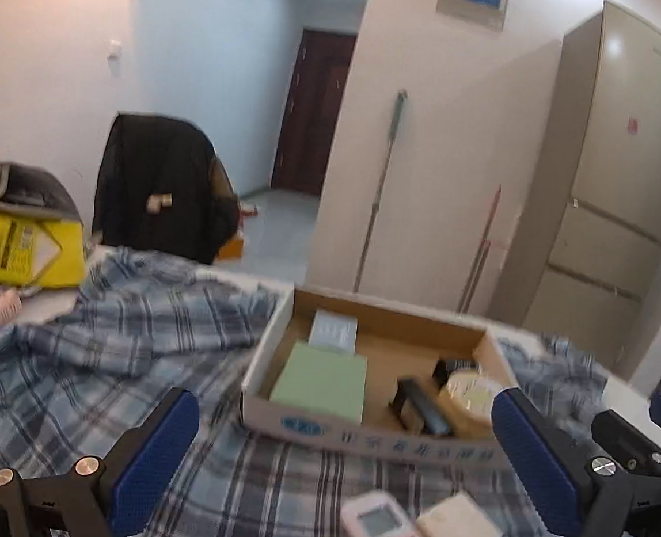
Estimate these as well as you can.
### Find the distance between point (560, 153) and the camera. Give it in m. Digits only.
1.13

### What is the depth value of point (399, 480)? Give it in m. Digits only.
0.23

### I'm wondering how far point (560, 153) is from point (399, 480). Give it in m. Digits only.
1.39

